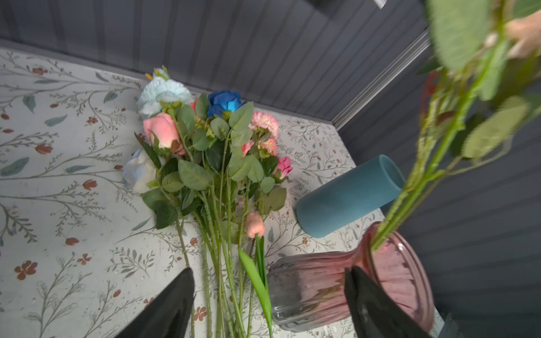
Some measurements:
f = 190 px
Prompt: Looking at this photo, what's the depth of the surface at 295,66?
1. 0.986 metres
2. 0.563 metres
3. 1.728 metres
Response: 2.

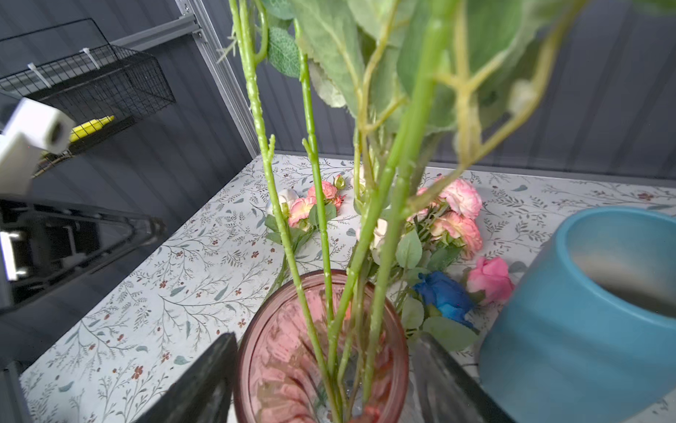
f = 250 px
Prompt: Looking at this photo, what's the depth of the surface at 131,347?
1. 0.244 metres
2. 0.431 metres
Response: 2.

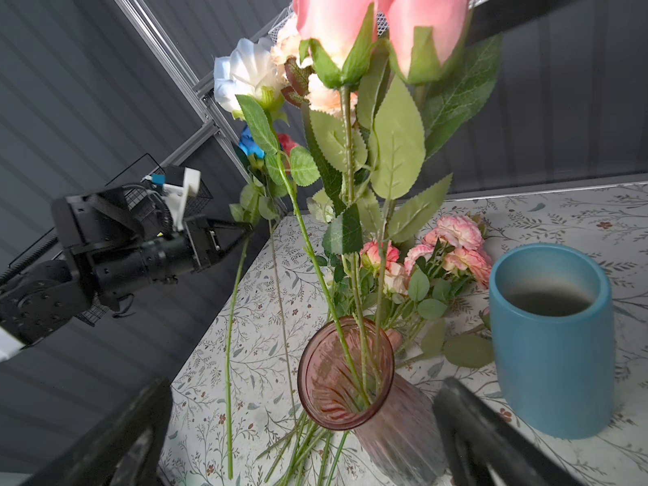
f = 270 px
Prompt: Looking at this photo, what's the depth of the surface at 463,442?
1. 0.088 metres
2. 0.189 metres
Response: 1.

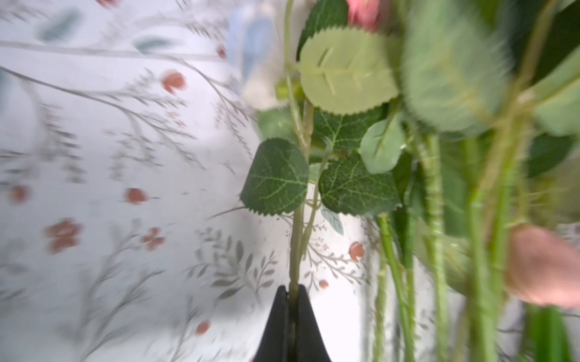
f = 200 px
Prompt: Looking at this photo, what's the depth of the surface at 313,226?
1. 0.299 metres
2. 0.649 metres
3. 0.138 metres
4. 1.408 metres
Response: 3.

